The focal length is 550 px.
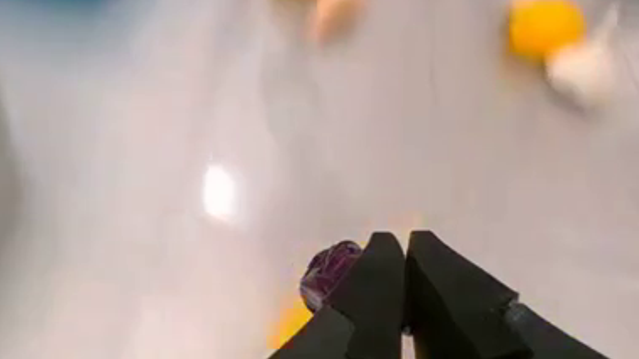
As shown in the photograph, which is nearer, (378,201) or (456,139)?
(378,201)

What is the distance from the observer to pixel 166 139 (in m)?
0.37

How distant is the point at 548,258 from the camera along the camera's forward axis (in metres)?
0.37

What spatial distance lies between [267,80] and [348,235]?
140mm

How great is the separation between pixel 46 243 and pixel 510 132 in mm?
334

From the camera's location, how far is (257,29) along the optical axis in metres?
0.44

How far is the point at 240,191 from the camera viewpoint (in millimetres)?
359

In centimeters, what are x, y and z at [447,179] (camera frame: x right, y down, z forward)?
(9.3, 0.0, 39.1)

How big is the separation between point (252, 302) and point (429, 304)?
0.823 feet

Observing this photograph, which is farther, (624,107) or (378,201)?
(624,107)

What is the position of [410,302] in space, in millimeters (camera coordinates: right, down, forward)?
(15, 20, 87)

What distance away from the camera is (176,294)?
0.32 metres

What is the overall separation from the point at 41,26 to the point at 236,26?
142 mm

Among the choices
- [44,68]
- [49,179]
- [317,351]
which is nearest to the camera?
[317,351]

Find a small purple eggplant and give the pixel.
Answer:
(331, 268)

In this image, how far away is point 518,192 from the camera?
0.40 metres

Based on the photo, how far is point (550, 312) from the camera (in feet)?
1.13

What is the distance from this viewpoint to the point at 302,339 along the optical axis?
2.57 inches
